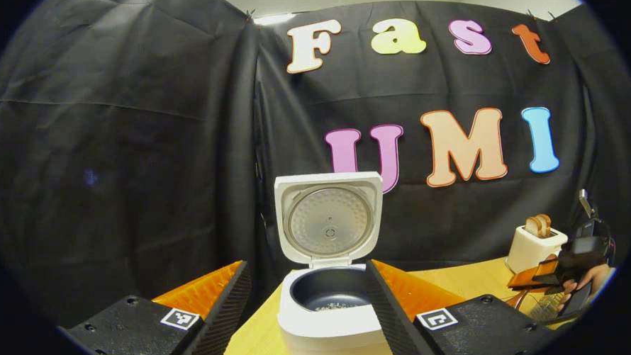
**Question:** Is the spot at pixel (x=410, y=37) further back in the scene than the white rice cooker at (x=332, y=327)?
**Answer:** Yes

